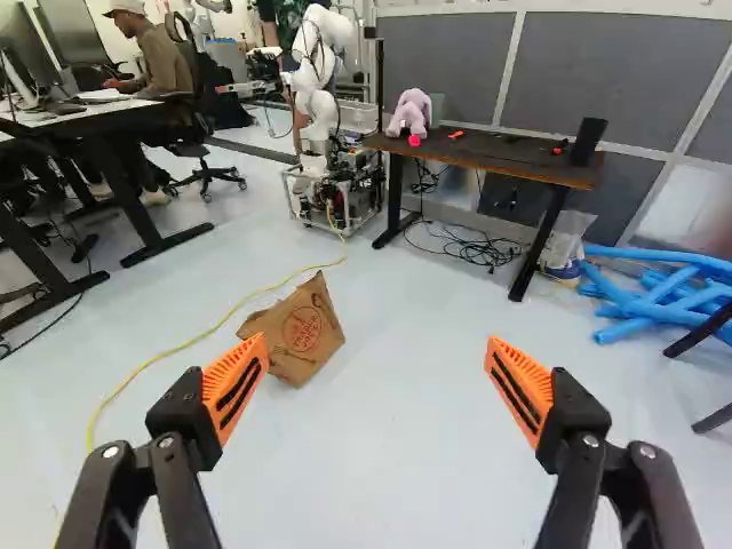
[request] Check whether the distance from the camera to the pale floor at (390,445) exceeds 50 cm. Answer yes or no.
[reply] Yes.
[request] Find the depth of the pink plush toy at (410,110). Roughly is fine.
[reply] Approximately 142 cm.
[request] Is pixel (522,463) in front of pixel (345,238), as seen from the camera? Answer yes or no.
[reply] Yes.
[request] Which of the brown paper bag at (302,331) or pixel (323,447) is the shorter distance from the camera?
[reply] That would be pixel (323,447).
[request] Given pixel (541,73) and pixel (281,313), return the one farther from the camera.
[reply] The more distant is pixel (541,73).
